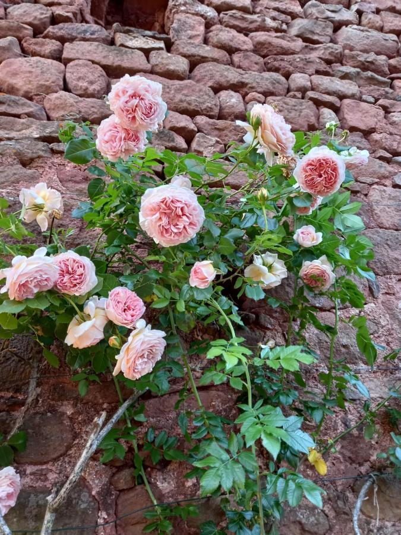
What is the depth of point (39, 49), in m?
2.121
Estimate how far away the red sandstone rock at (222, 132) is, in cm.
212.3
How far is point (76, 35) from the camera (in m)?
2.217
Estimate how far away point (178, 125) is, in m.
2.064
